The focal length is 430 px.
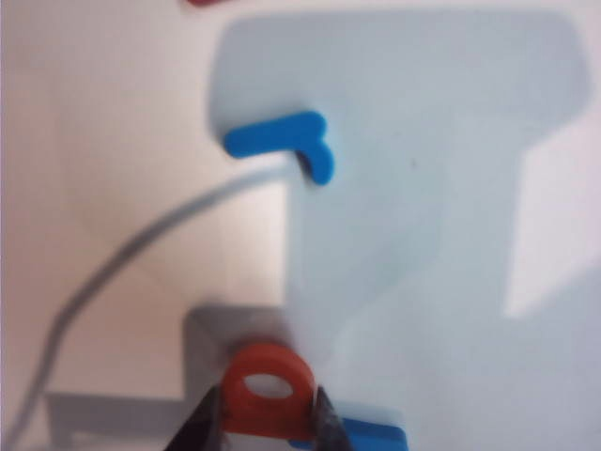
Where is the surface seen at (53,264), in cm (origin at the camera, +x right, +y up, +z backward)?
(-6.7, -1.1, -11.4)

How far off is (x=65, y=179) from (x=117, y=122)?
21mm

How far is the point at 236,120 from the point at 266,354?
0.181 ft

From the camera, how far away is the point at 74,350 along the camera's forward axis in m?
0.119

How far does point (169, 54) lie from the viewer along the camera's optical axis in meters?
0.099

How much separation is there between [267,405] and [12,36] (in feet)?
0.348

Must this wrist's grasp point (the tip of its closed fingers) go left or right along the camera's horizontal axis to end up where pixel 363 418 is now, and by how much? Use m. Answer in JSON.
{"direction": "right", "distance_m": 0.025}

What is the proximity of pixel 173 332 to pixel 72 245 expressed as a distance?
0.113 feet

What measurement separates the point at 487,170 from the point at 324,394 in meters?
0.063

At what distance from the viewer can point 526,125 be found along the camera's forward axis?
97 mm

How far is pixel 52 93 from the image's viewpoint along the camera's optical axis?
104 mm

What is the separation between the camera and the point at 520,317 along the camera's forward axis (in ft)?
0.351

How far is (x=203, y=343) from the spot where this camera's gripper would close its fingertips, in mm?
28

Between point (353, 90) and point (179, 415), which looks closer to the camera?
point (353, 90)

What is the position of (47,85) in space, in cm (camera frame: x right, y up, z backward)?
(-6.2, 3.3, -10.3)

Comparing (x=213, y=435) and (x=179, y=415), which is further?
(x=179, y=415)

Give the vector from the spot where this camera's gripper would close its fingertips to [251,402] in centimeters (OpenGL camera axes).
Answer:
(-0.4, -0.4, -0.3)

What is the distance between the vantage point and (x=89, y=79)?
0.335 feet

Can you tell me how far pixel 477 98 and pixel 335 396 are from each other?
3.28 inches

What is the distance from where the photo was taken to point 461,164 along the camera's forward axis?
0.100 m

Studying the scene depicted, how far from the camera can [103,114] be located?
0.104 meters

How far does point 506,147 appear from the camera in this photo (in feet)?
0.323

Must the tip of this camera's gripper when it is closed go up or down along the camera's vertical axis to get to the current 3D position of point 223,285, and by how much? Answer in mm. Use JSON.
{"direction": "up", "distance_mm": 21}

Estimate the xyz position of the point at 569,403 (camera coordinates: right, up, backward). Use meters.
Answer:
(0.069, -0.047, -0.111)
